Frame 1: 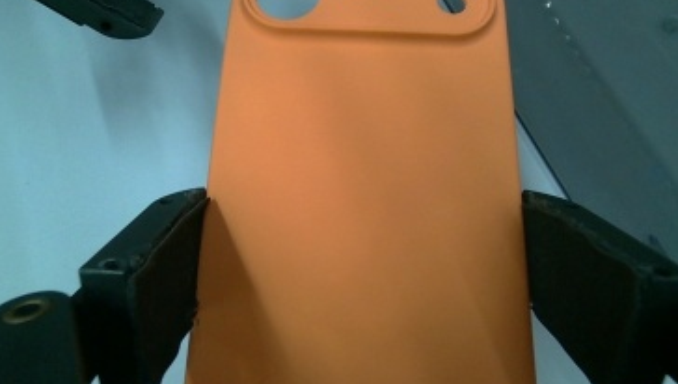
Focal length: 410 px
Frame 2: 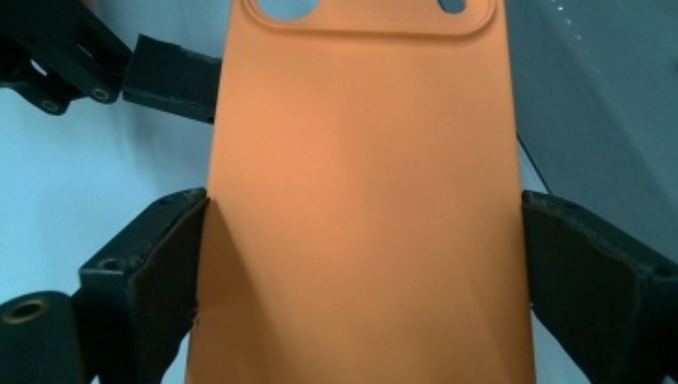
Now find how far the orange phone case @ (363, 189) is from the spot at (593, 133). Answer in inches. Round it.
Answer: 5
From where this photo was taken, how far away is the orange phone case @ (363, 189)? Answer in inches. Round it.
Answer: 3
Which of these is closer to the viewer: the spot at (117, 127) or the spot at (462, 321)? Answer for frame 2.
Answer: spot at (462, 321)
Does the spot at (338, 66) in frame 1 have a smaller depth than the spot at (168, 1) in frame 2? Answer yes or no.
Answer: yes
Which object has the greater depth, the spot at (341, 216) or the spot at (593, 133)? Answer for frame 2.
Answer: spot at (593, 133)
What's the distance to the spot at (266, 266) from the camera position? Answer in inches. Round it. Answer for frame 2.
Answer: 3
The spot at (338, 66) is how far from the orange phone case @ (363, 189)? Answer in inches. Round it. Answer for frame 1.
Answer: 1
